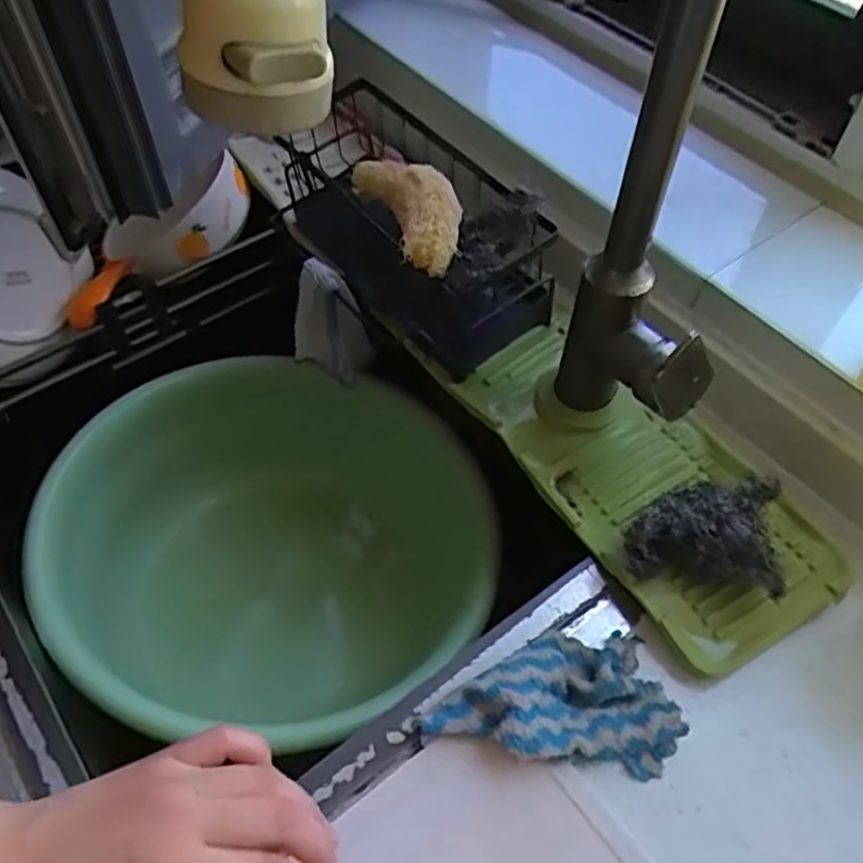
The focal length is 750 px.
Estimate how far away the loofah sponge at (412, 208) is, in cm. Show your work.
Edge pixels: (359, 161), (442, 277)
Real size ≈ 10.2 cm
Size in the image = sqrt((442 - 359)^2 + (277 - 161)^2) = 143 px
Distance from the camera = focal length * real size / size in the image = 750 * 10.2 / 143 = 53.5 cm
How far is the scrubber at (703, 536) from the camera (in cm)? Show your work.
Edge pixels: (622, 536), (770, 537)
Real size ≈ 8.9 cm
Size in the image = sqrt((770 - 622)^2 + (537 - 536)^2) = 148 px
Distance from the camera = focal length * real size / size in the image = 750 * 8.9 / 148 = 45.1 cm
